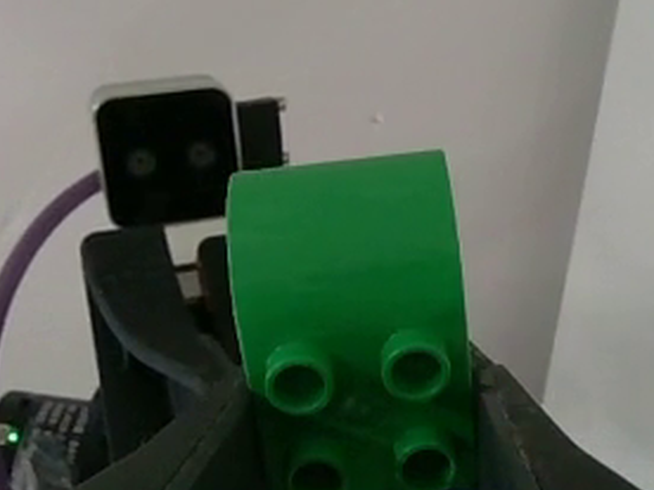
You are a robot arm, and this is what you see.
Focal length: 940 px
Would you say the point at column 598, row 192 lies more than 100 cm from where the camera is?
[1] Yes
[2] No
2
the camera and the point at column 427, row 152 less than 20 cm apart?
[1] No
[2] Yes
2
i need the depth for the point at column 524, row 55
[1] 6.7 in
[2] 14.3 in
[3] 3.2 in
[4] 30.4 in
4
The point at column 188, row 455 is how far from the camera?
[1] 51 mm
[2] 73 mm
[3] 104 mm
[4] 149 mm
3
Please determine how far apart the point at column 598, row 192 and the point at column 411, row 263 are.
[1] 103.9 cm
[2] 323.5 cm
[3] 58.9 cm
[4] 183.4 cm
3
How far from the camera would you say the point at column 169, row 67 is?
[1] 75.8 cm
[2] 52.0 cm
1
